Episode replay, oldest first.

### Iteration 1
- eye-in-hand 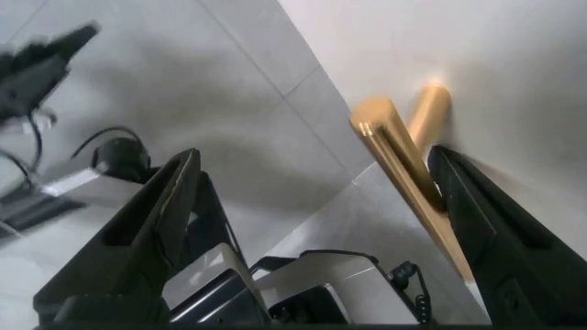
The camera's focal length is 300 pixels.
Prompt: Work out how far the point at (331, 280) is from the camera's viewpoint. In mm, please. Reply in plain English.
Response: Looking through the camera, the point at (331, 280) is about 556 millimetres away.

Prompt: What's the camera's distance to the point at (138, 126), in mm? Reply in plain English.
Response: Judging by eye, the point at (138, 126) is 612 millimetres from the camera.


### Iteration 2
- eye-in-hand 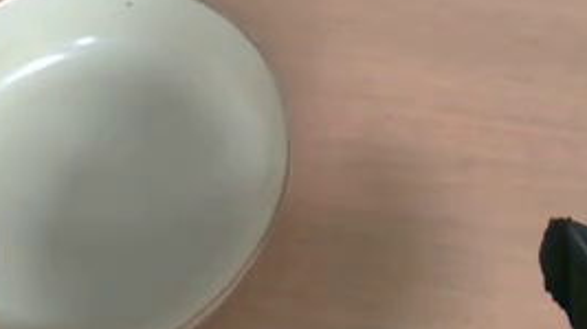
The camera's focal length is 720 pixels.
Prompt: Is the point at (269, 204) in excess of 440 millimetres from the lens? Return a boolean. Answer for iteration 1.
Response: True


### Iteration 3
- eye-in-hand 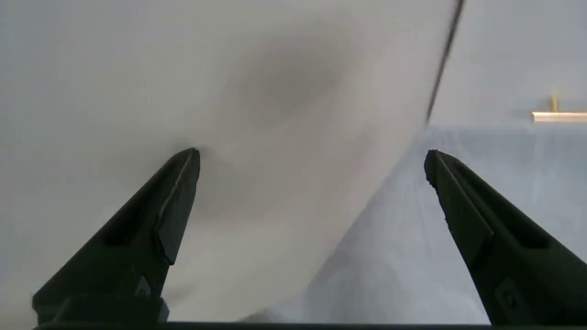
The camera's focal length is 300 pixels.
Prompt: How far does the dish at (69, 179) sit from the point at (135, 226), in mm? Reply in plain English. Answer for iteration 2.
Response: In the real scene, the point at (135, 226) and the dish at (69, 179) are separated by 30 millimetres, point to point.

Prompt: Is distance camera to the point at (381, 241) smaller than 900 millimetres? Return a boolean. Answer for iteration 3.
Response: True

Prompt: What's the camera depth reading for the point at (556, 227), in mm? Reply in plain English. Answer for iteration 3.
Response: The z-distance from the camera to the point at (556, 227) is 568 millimetres.

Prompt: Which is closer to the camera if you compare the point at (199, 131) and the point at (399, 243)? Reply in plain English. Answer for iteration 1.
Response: Between the point at (199, 131) and the point at (399, 243), the one closer to the camera is the point at (199, 131).

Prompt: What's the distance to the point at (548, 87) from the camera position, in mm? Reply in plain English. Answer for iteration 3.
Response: The z-distance from the camera to the point at (548, 87) is 404 millimetres.

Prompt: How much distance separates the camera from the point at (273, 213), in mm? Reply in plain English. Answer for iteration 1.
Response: The point at (273, 213) has a depth from the camera of 900 millimetres.

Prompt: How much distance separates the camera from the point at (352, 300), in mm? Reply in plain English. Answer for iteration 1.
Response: The distance from the camera to the point at (352, 300) comes out to 522 millimetres.

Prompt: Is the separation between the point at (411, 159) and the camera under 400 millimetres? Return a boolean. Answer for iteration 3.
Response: False

